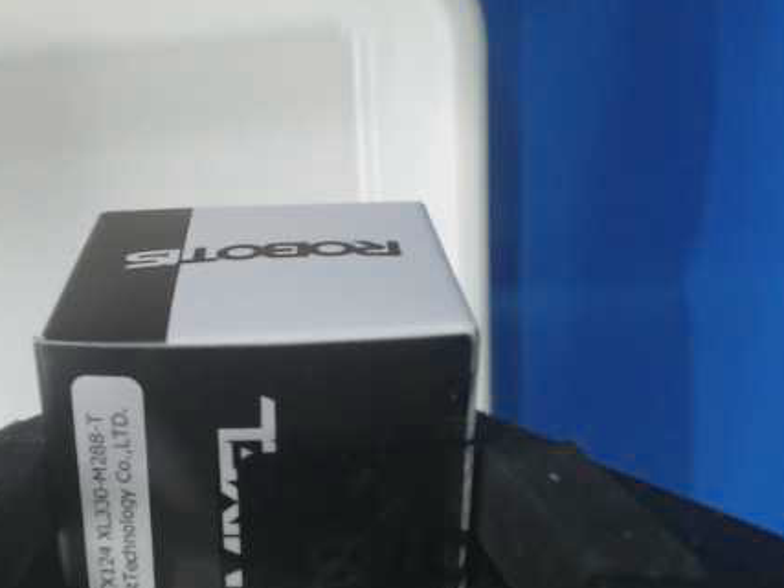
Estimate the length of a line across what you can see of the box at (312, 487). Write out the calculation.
Actual span ≈ 4.5 cm
Edges: (56, 495), (469, 483)
Span in the image = √((469 − 56)² + (495 − 483)²) = 413 px
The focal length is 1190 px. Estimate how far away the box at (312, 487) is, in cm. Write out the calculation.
Depth = focal length × actual span ÷ span in the image = 1190 × 4.5 ÷ 413 = 13.0 cm
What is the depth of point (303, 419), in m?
0.126
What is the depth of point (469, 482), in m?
0.127
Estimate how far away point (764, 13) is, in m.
0.294
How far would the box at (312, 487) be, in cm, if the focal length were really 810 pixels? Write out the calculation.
Depth = focal length × actual span ÷ span in the image = 810 × 4.5 ÷ 413 = 8.8 cm
